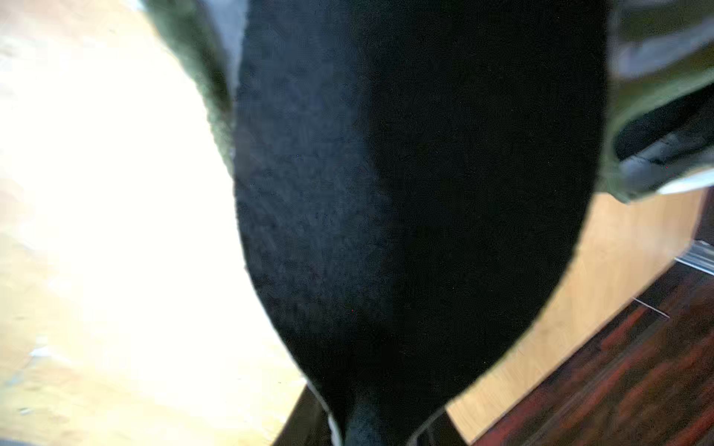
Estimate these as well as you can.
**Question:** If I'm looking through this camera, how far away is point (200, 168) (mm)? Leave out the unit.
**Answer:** 133

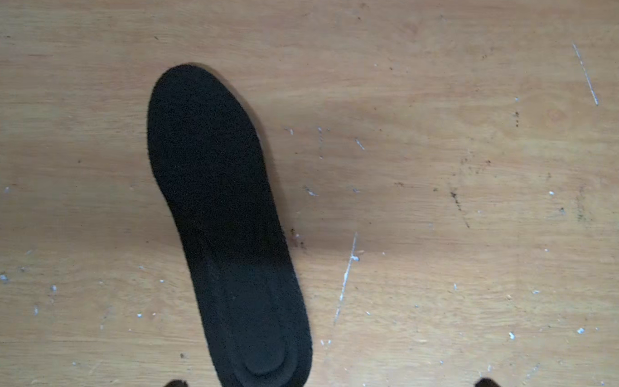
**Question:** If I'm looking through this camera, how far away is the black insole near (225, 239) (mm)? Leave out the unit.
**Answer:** 213

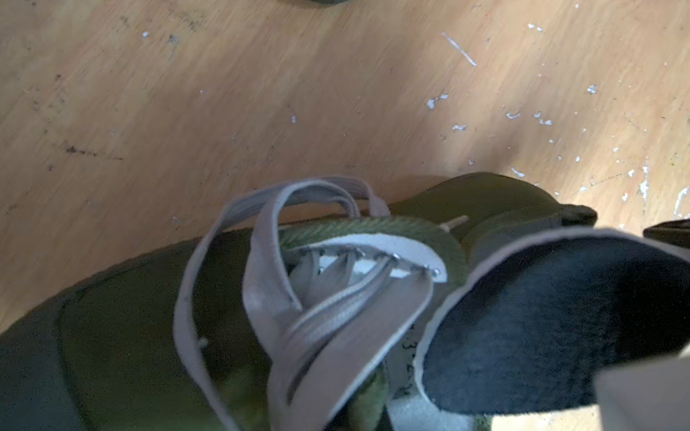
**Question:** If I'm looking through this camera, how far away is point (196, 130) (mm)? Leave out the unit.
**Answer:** 184

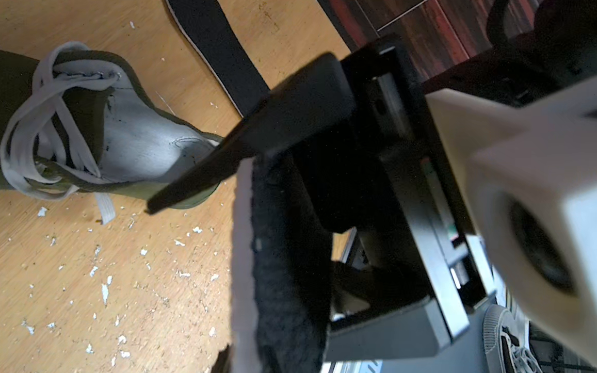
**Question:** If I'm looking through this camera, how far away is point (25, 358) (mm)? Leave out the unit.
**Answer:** 235

